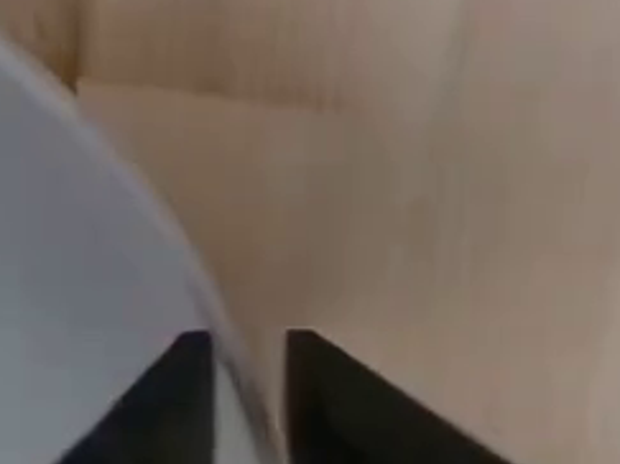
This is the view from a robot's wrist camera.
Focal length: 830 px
Where along the depth axis is the point at (110, 11), counting from the camera?

102 mm.

Can you tell me which is farther away, the point at (174, 192) or the point at (159, 460)?

The point at (174, 192).

How far does the point at (184, 327) lie from the point of view of this shot?

110 mm.

What's the depth of the point at (174, 161) in this frame?

106 mm.

Please estimate how far the point at (414, 314) lies from the point at (110, 11).

60 mm.

What's the distance to the point at (537, 388) from the camera position?

128 mm.

